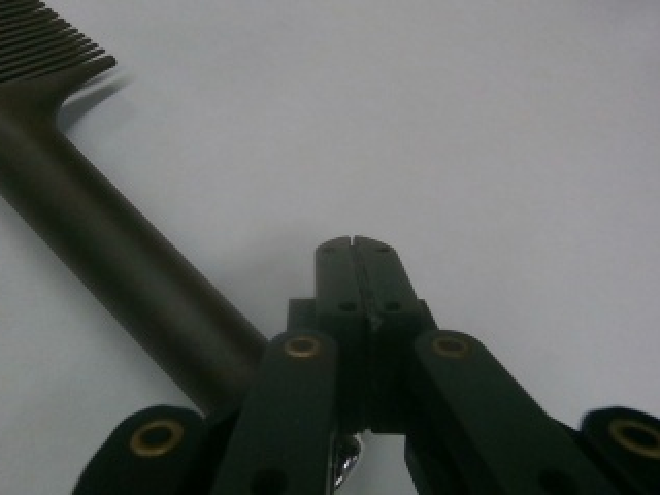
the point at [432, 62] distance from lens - 17.8 cm.
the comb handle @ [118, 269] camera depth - 7.8 cm.
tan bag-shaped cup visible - False.
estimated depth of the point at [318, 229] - 12.7 cm.
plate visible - False.
